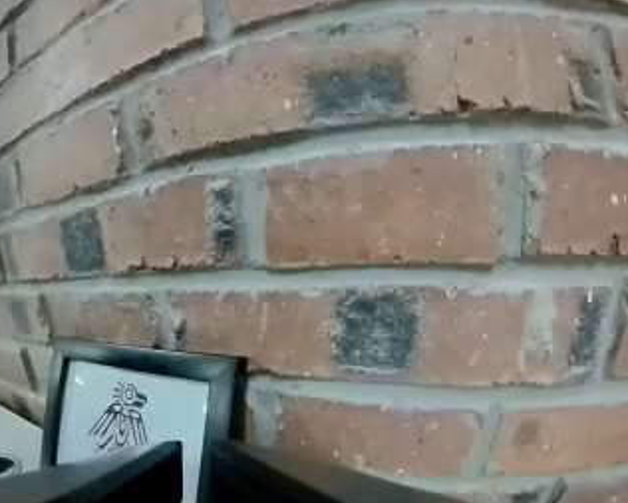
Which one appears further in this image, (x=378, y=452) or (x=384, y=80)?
(x=378, y=452)

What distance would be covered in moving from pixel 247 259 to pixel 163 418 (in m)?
0.101

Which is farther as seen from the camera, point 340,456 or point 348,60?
point 340,456

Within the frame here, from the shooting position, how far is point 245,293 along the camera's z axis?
148 mm

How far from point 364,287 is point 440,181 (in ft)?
0.180

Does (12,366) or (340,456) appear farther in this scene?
(12,366)

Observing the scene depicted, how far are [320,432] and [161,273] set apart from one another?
0.128 meters

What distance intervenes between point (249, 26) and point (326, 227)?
10.2 cm

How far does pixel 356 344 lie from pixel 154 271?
117mm

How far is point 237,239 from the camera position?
0.474ft

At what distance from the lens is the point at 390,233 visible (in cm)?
13.6

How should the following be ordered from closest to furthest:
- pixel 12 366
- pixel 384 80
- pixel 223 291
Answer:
pixel 384 80
pixel 223 291
pixel 12 366

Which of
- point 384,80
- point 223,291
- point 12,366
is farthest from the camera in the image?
point 12,366

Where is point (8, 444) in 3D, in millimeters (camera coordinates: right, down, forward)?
(-261, 174, 138)

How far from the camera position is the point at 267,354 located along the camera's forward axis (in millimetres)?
151

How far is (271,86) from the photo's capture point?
5.20 inches

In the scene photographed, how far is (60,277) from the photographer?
16.3 centimetres

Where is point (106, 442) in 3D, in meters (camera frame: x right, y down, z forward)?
(-0.121, 0.120, 0.130)

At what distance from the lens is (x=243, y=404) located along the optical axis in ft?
0.517

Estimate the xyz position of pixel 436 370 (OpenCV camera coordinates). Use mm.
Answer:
(61, 54, 142)

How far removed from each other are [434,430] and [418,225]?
0.103 m

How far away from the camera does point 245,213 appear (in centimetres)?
14.2

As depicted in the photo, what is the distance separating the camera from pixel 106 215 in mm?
151
